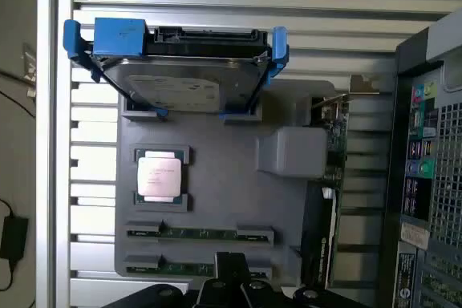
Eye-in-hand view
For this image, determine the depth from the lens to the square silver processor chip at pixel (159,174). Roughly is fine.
31 cm
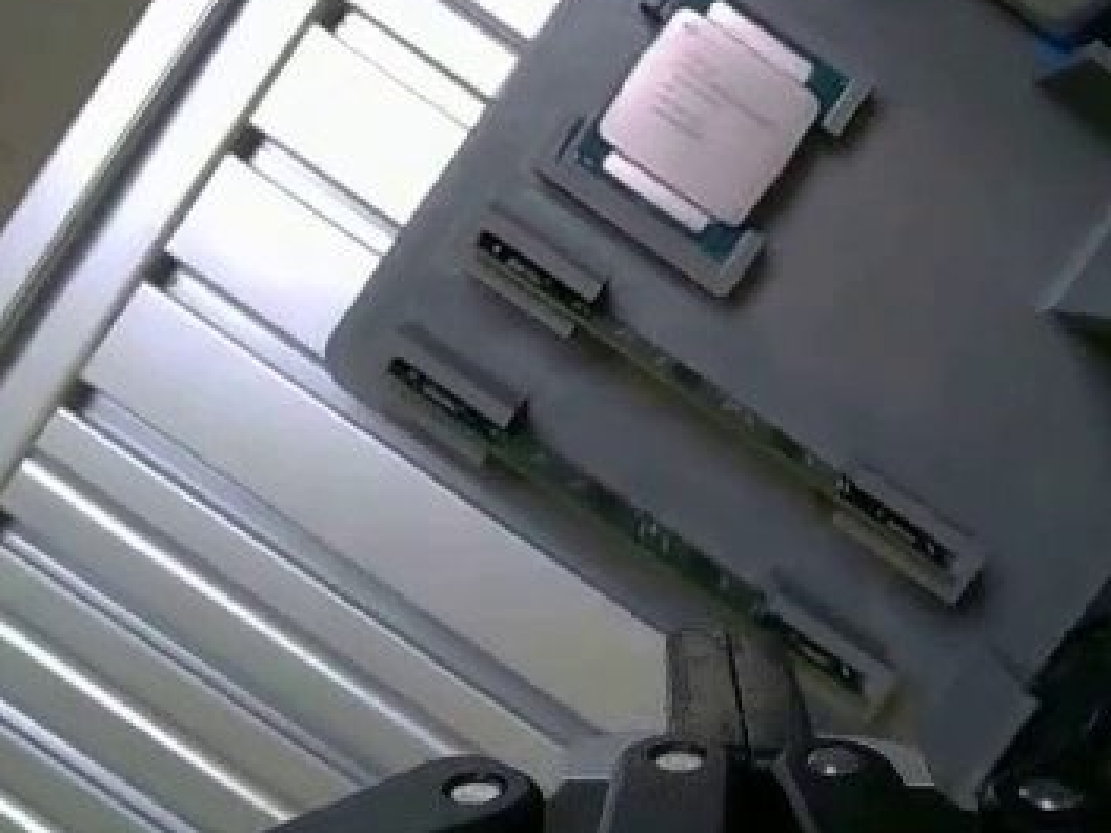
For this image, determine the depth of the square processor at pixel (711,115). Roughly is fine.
30 cm
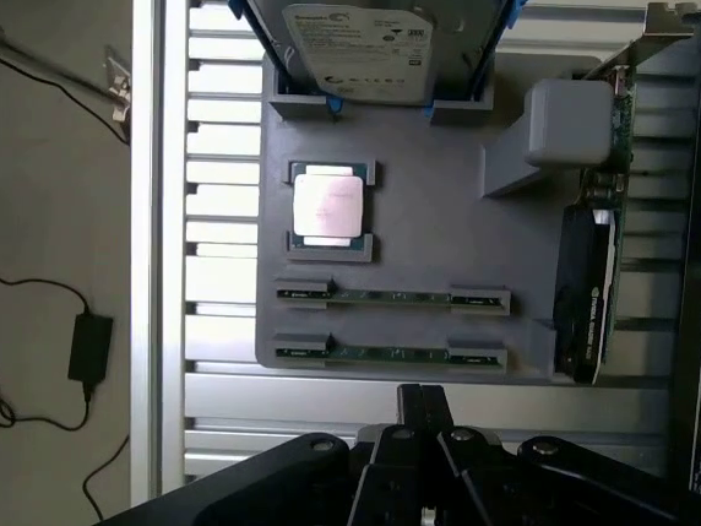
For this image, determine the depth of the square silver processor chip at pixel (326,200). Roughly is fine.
30 cm
